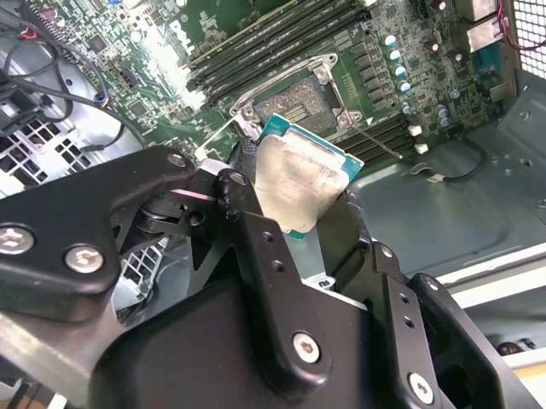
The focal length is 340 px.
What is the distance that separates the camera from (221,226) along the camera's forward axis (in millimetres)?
100

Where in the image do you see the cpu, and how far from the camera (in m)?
(299, 178), 0.145 m

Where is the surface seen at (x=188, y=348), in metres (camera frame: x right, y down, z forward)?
(-0.015, 0.025, 0.059)

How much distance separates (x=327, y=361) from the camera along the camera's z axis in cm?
6.2

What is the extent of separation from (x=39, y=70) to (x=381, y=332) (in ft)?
1.06

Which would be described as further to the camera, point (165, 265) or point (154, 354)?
point (165, 265)

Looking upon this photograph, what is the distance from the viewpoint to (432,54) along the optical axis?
0.27m

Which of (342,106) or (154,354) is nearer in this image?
(154,354)

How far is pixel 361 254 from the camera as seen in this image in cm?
12.2

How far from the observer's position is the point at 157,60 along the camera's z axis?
27.8 centimetres

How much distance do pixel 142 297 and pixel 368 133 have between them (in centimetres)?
27.0

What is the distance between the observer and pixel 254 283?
2.85 inches

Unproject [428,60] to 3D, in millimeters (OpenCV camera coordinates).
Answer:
(128, -116, 273)

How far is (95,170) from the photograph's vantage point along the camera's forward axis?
0.08m

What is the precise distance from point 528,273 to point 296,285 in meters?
0.20

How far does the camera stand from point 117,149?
34.2 cm

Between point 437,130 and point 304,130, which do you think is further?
point 437,130

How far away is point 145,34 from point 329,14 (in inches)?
5.71
